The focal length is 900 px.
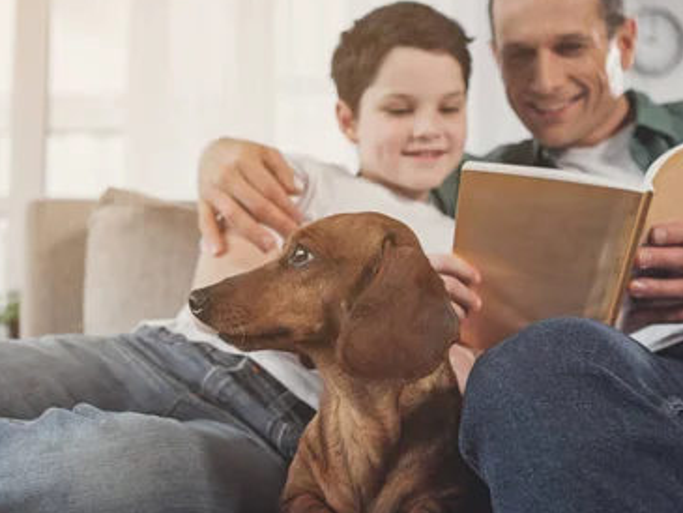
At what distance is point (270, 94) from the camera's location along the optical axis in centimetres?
237

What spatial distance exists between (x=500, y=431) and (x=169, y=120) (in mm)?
1859

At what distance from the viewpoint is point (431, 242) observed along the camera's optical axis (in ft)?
4.16

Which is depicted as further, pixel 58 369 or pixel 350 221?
pixel 58 369

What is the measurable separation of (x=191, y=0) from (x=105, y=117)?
42 centimetres

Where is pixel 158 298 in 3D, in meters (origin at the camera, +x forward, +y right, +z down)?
(1.62, -0.33, 0.08)

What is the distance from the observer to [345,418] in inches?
35.5

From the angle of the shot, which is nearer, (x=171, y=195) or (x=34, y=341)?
(x=34, y=341)

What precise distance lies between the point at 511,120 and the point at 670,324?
1033mm

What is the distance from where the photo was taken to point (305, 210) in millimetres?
1259

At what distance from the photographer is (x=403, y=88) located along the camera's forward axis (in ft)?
4.59

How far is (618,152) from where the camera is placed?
4.73ft

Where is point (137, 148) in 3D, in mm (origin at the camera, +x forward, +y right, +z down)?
(2396, -543, -286)

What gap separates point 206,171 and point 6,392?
0.41m

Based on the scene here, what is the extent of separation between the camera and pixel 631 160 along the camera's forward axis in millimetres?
1417

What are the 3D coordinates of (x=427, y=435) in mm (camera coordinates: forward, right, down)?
(888, 86, 178)

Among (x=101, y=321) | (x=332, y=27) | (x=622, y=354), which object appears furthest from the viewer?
(x=332, y=27)

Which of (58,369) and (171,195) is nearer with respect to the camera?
(58,369)

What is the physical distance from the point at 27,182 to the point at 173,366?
1.60 meters

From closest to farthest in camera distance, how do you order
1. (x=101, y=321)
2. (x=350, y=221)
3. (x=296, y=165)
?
(x=350, y=221)
(x=296, y=165)
(x=101, y=321)

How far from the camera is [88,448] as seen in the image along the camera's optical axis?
873 millimetres

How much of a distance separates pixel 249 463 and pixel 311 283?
23 cm

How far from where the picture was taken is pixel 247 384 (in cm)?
111
